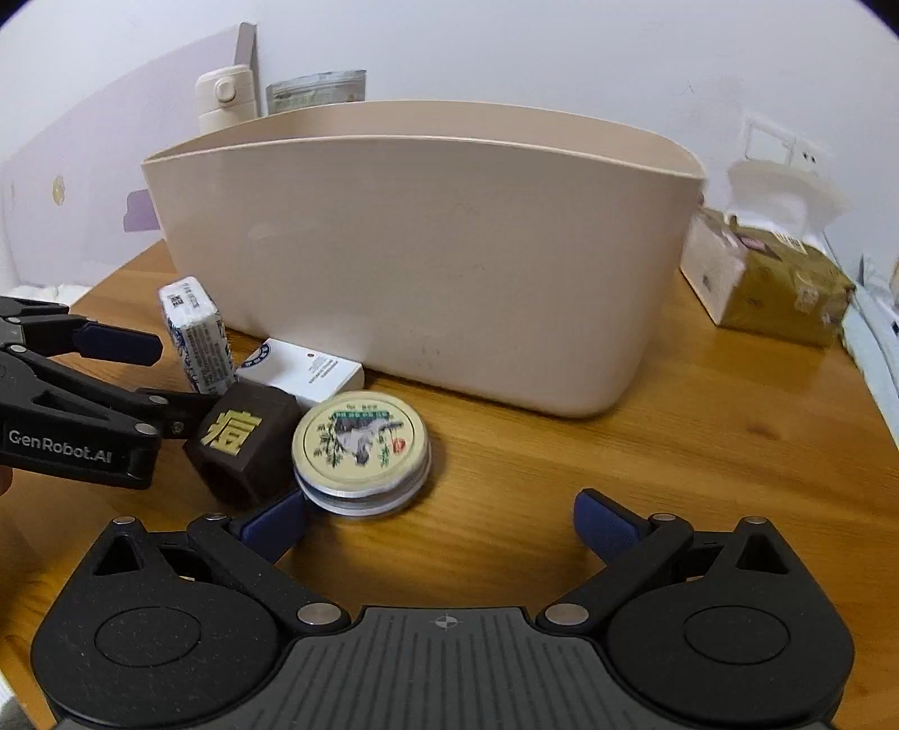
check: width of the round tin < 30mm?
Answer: no
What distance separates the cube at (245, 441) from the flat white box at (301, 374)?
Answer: around 59mm
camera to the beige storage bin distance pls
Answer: around 142mm
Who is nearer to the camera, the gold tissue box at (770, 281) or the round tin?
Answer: the round tin
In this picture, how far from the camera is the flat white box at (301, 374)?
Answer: around 193mm
